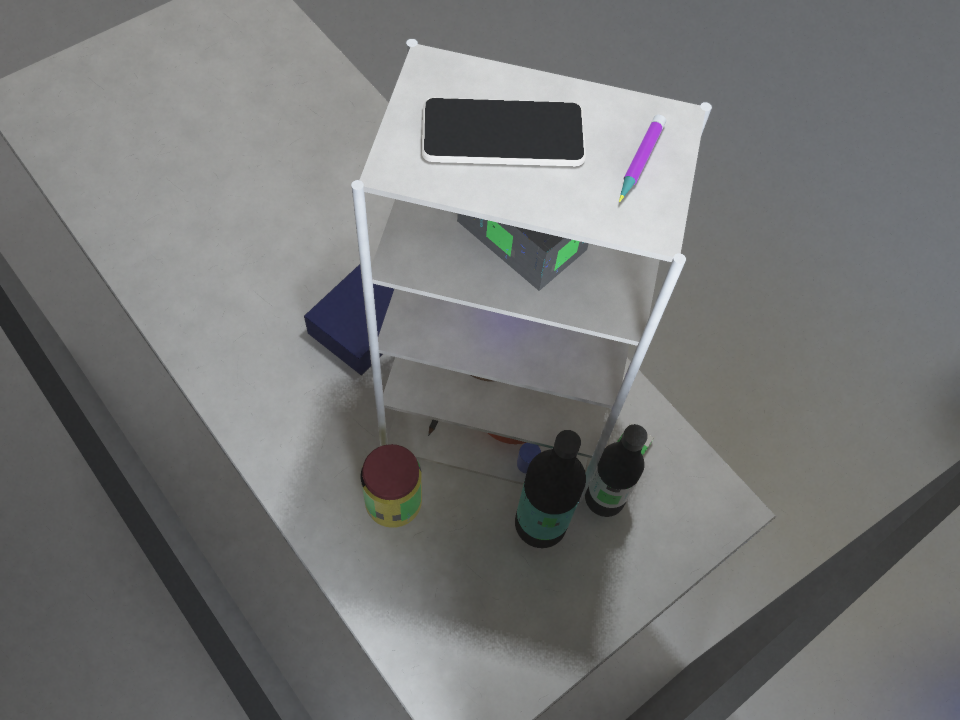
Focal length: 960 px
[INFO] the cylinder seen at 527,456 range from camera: 1.37m.
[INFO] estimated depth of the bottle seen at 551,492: 1.19m.
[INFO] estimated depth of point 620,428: 1.46m.
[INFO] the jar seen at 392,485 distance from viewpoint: 1.26m.
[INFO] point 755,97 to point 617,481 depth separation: 1.60m.
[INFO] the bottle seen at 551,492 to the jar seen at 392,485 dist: 0.22m.
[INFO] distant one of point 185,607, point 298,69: Point 298,69.
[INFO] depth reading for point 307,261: 1.57m.
